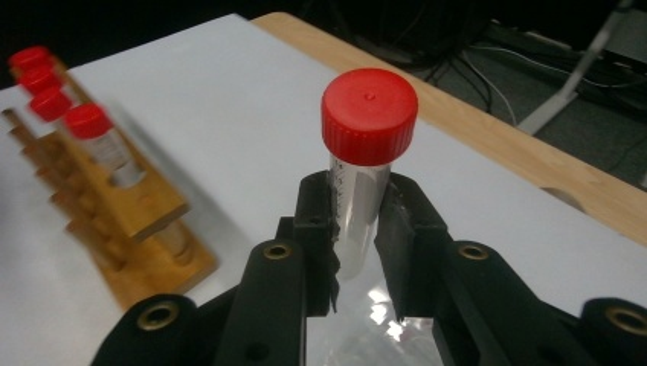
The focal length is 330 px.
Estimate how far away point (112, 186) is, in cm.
20.6
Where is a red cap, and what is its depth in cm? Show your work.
Pixel: (370, 102)
Edge pixels: (370, 69), (370, 165)
Span in pixels = 165 - 69 = 96 px
Real span ≈ 1.8 cm
Distance from the camera = focal length × real span / span in pixels = 330 × 1.8 / 96 = 6.2 cm
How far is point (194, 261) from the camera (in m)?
0.248
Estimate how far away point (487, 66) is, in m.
1.621
